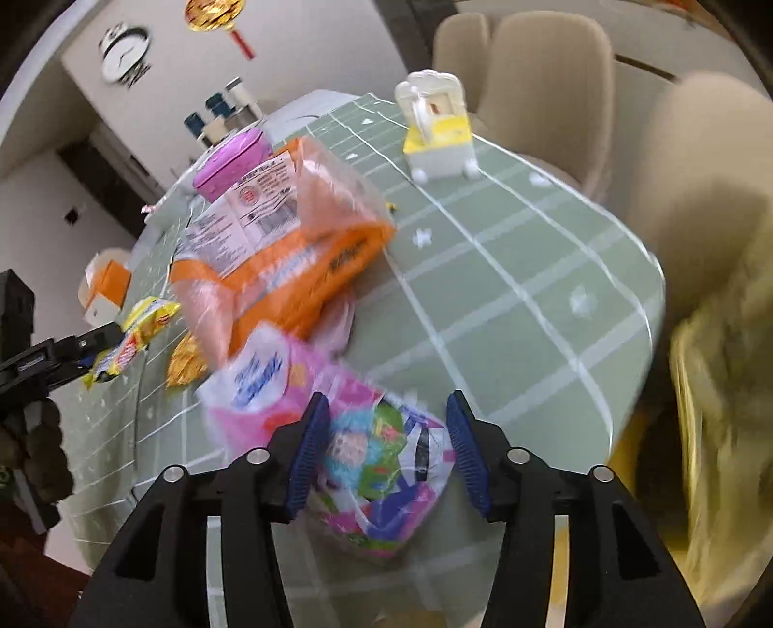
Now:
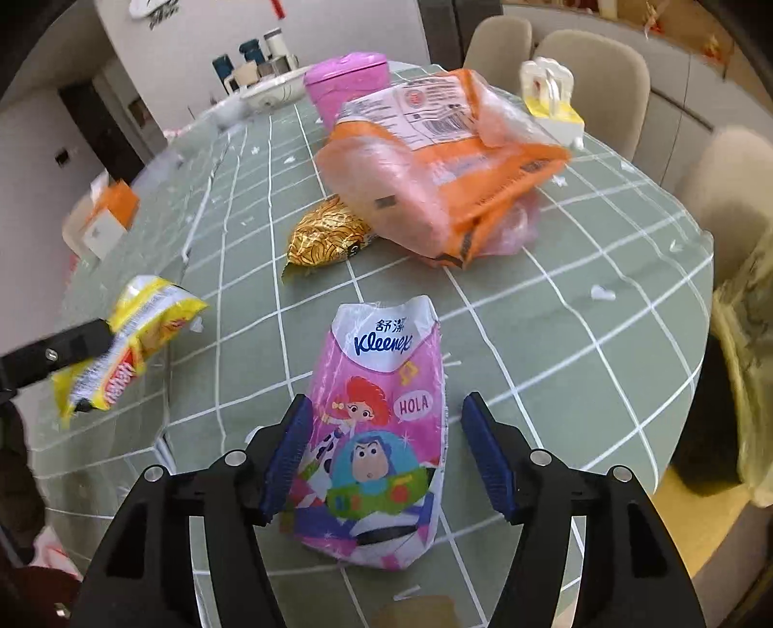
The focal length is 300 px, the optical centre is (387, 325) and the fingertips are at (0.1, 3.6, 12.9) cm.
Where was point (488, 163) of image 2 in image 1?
[306, 260]
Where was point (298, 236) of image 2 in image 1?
[175, 361]
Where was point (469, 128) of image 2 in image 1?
[298, 215]
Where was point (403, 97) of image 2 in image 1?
[237, 200]
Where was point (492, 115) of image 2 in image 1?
[306, 201]
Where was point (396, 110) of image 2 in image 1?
[232, 217]
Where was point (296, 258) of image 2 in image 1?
[173, 381]
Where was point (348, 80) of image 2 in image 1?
[223, 177]
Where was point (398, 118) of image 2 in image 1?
[233, 226]
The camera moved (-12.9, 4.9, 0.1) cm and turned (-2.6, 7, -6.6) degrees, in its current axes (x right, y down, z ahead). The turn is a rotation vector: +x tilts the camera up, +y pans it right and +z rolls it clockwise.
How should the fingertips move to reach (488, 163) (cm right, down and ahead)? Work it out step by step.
Same point in image 1: (306, 260)
Lens distortion: too large to triangulate
Estimated depth ≈ 16.3 cm
Right of the camera ≈ 6.4 cm
Down from the camera ≈ -10.3 cm
From the fingertips = (right, down, depth) - fingertips = (6.4, -10.3, 16.3) - (0.1, 3.6, 12.9) = (6.3, -13.9, 3.4) cm
Is that point where the fingertips would close? no
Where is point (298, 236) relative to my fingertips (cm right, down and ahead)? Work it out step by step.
Same point in image 1: (175, 361)
Lens distortion: too large to triangulate
Estimated depth ≈ 15.7 cm
Right of the camera ≈ -5.0 cm
Down from the camera ≈ -4.9 cm
From the fingertips = (right, down, depth) - fingertips = (-5.0, -4.9, 15.7) - (0.1, 3.6, 12.9) = (-5.1, -8.5, 2.8) cm
Is that point where the fingertips would close? no
